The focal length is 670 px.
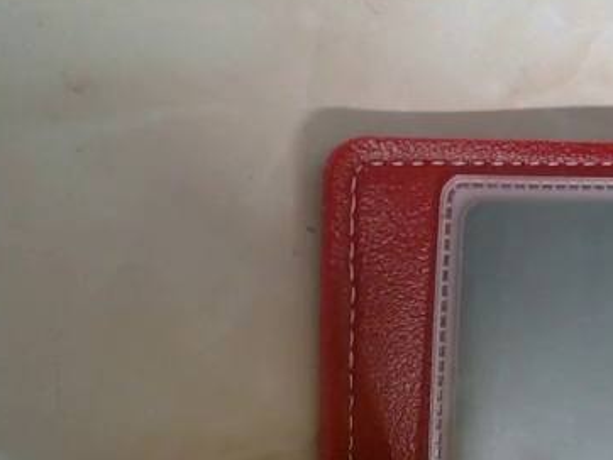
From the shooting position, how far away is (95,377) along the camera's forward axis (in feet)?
0.265

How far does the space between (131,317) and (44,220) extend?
15mm

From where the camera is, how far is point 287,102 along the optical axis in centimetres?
8.5

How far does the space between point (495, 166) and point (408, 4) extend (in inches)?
0.98

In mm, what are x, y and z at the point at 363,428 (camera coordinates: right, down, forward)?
(8, 27, 90)

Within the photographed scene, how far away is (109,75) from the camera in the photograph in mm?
78

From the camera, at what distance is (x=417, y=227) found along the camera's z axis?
0.089 meters

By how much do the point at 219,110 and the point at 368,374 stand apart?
0.130 ft

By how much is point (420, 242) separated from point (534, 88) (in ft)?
0.099

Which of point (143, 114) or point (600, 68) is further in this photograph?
point (600, 68)

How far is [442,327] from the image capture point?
0.092 metres

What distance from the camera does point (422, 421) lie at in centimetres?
9.2

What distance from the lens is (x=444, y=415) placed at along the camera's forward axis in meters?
0.094

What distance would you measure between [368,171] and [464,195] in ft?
0.048

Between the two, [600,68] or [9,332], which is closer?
[9,332]

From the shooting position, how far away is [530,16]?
0.312 ft

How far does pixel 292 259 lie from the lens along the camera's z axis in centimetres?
8.7

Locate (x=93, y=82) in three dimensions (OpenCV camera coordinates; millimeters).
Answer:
(-23, -16, 77)

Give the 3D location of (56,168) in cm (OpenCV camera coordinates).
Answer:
(-2.7, -0.7, 7.7)

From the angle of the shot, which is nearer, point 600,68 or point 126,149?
point 126,149
